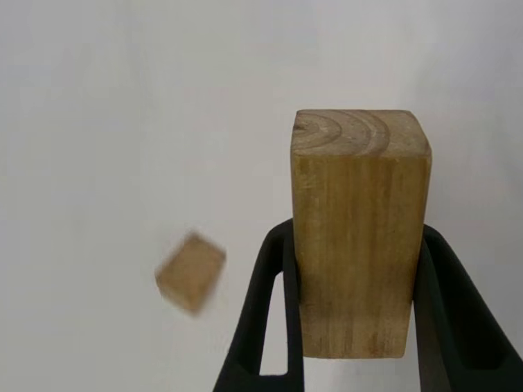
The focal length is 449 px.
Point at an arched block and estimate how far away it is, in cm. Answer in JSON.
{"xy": [359, 234], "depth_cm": 10.2}
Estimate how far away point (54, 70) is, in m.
0.259
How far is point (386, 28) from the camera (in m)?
0.211
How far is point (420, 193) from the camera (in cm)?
9.6
